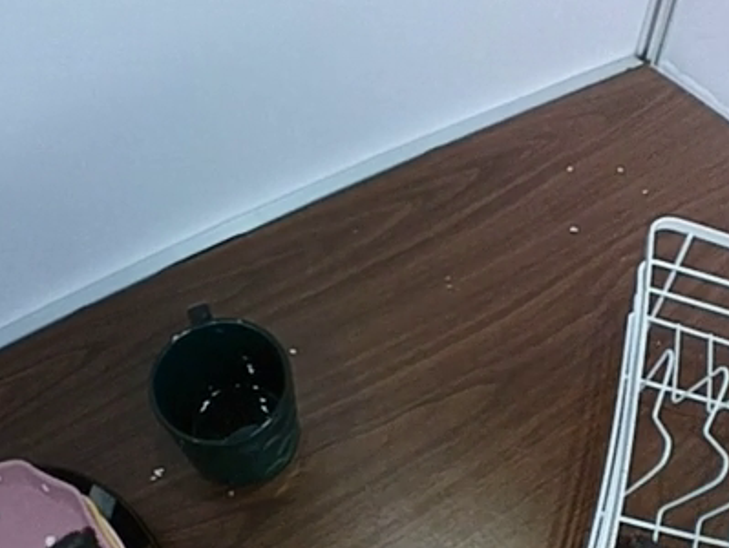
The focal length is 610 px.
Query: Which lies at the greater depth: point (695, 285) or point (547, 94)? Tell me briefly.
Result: Between point (695, 285) and point (547, 94), the more distant from the lens is point (547, 94).
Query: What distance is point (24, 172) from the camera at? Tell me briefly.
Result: The z-distance from the camera to point (24, 172) is 42.2 cm.
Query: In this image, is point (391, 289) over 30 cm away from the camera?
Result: yes
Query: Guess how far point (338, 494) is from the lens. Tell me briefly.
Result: In camera coordinates, point (338, 494) has a depth of 40.1 cm.
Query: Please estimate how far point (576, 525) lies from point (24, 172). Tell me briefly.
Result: Straight-line distance, point (576, 525) to point (24, 172): 47.9 cm.
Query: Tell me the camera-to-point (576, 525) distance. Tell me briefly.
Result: From the lens, point (576, 525) is about 38.1 cm away.
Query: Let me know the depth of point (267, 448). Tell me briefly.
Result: The distance from the camera to point (267, 448) is 36.6 cm.
